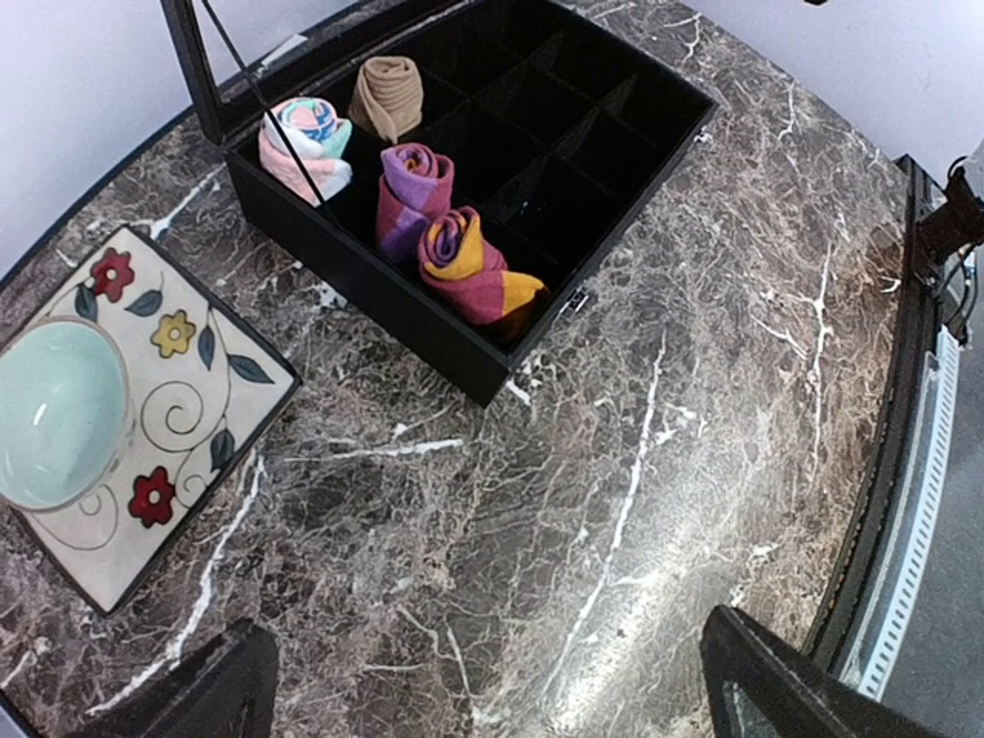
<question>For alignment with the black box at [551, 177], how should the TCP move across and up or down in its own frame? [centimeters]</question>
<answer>Right 5.1 centimeters, up 6.7 centimeters.</answer>
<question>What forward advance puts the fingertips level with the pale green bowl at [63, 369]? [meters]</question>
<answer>~0.178 meters.</answer>
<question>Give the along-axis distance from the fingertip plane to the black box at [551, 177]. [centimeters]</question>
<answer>~35.2 centimeters.</answer>
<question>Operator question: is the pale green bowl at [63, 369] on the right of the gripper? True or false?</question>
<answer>False.</answer>
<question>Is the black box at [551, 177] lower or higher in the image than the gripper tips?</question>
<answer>Higher.</answer>
